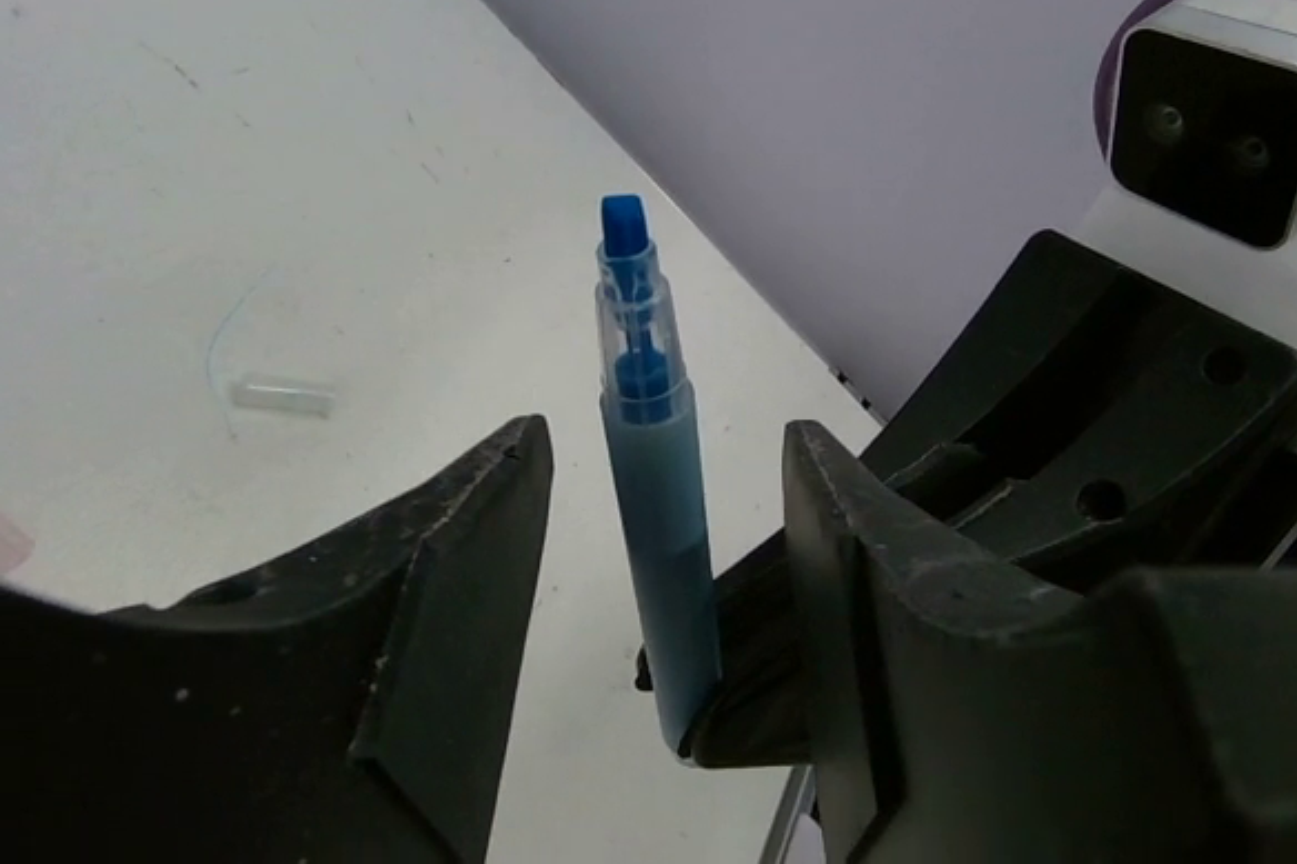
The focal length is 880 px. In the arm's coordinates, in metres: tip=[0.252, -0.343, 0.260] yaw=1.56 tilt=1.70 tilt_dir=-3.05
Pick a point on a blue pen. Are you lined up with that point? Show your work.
Blue pen: pixel (649, 403)
Spot straight below the gripper: (206, 831)
Gap right in the image ≈ -0.026 m (measured parallel to the ground, though from here the point appears right of the landing spot)
Gap up in the image ≈ -0.032 m (measured parallel to the ground, though from here the point appears above the landing spot)
Image right, in the arm's axes = (cos(yaw), sin(yaw)) = (cos(1.56), sin(1.56)) = (0.011, 1.000)
Image up, in the arm's axes = (-sin(yaw), cos(yaw)) = (-1.000, 0.011)
Move = gap right × image right + gap up × image up = -0.026 × (0.011, 1.000) + (-0.032) × (-1.000, 0.011) = (0.032, -0.026) m
Goal = tip + move = (0.252, -0.343) + (0.032, -0.026) = (0.284, -0.369) m
Length of the move = √(0.032² + (-0.026)²) = 0.041 m
Lined up (within 0.02 m)? 0.041 ≥ 0.02, so no
